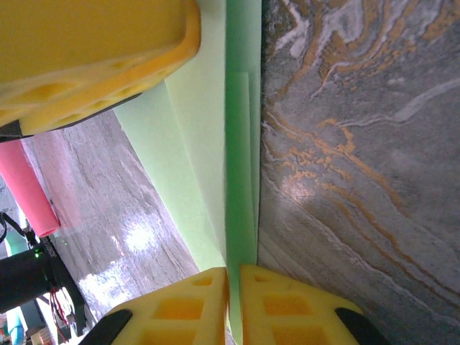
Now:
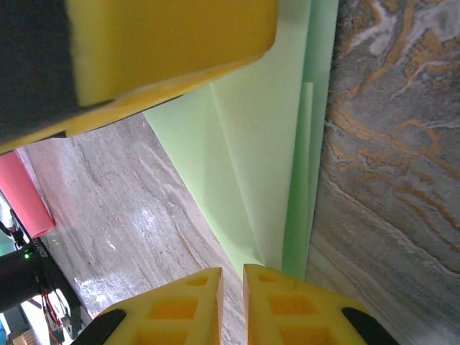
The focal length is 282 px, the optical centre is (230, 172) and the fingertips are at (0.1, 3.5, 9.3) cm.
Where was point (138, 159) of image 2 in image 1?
[119, 161]
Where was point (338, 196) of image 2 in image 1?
[276, 194]
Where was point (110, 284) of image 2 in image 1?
[105, 282]
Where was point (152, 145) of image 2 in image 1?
[129, 148]
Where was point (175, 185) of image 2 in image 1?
[149, 186]
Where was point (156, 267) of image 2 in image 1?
[139, 266]
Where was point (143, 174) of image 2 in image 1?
[124, 175]
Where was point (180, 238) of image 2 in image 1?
[156, 237]
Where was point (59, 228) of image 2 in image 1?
[63, 229]
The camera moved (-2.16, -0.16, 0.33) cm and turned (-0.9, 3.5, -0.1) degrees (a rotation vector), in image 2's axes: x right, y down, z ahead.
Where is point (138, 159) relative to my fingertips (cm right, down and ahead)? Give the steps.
In image 1: (119, 161)
Lens distortion: small
Without the rotation = (119, 161) rotated by (0.9, -3.5, 0.1) degrees = (99, 156)
Shift in x = 99 − 138 = -39 px
Pixels from centre = 99 − 230 = -131 px
Depth = (focal length × move right − pixels from centre × move ahead) / shift = (282 × (-2.16) − (-131) × 0.33) / (-39) = (-609.12 − (-43.23)) / (-39) = -565.89 / (-39) = 14.5 cm
Right of the camera = (x − centre x) × depth / focal length = (138 − 230) × 14.5 / 282 = -4.7 cm
Down from the camera = (y − centre y) × depth / focal length = (159 − 172) × 14.5 / 282 = -0.7 cm
From the fingertips = (right, down, depth) − fingertips = (-4.7, -0.7, 14.5) − (0.1, 3.5, 9.3) = (-4.8, -4.2, 5.2) cm
Would closing now pinch that exact spot? no
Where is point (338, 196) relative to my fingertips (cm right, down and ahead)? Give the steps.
In image 1: (276, 194)
Lens distortion: small
Without the rotation = (276, 194) rotated by (0.9, -3.5, 0.1) degrees = (258, 189)
Shift in x = 258 − 338 = -80 px
Pixels from centre = 258 − 230 = 28 px
Depth = (focal length × move right − pixels from centre × move ahead) / shift = (282 × (-2.16) − 28 × 0.33) / (-80) = (-609.12 − 9.24) / (-80) = -618.36 / (-80) = 7.7 cm
Right of the camera = (x − centre x) × depth / focal length = (338 − 230) × 7.7 / 282 = 2.9 cm
Down from the camera = (y − centre y) × depth / focal length = (196 − 172) × 7.7 / 282 = 0.7 cm
From the fingertips = (right, down, depth) − fingertips = (2.9, 0.7, 7.7) − (0.1, 3.5, 9.3) = (2.8, -2.8, -1.6) cm
Would closing now pinch that exact spot? no
